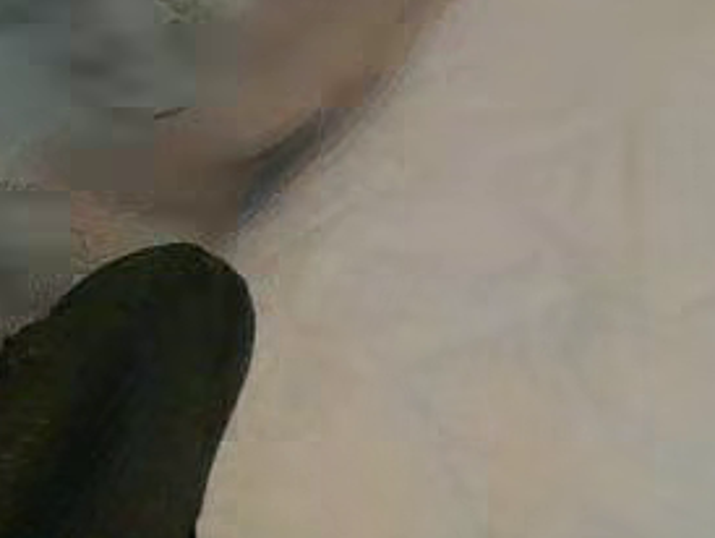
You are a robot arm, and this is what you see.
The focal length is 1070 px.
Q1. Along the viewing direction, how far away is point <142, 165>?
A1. Close to 448 millimetres.

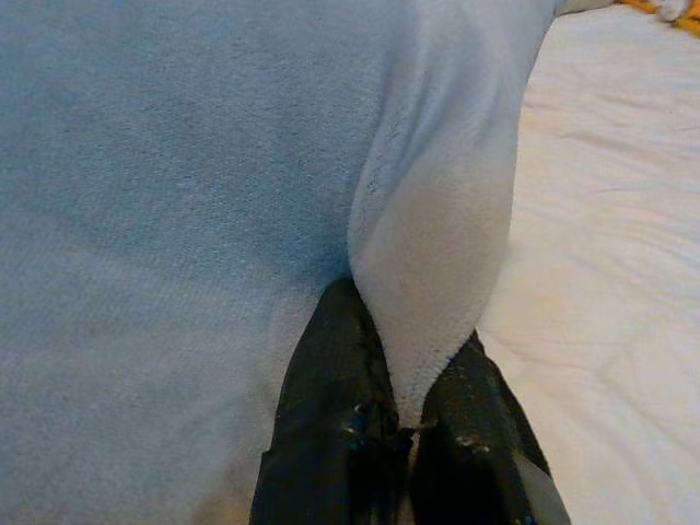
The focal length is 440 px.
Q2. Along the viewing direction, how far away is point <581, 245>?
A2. Close to 351 millimetres.

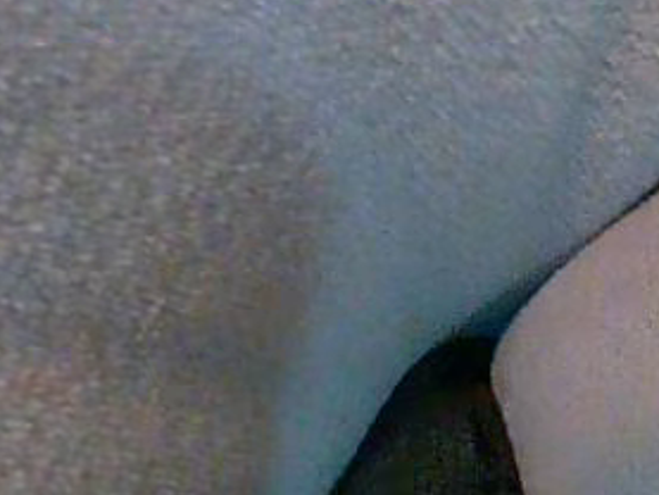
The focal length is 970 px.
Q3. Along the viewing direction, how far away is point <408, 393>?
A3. Close to 72 millimetres.

